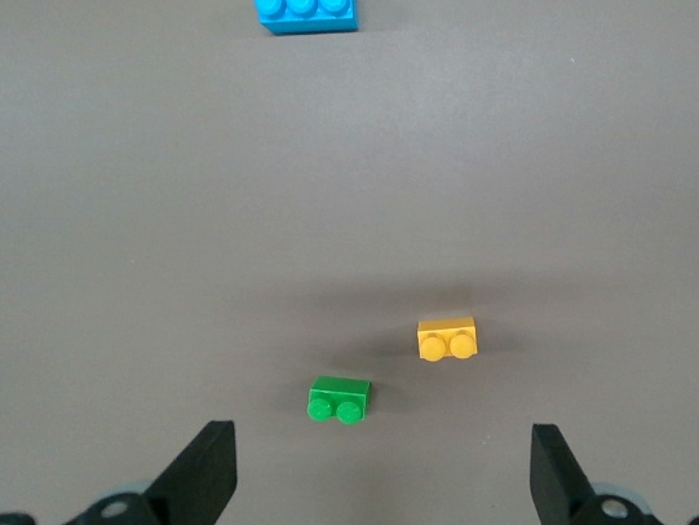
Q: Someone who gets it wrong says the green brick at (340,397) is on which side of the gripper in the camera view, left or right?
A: right
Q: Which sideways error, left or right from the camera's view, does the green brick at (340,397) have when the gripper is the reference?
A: left
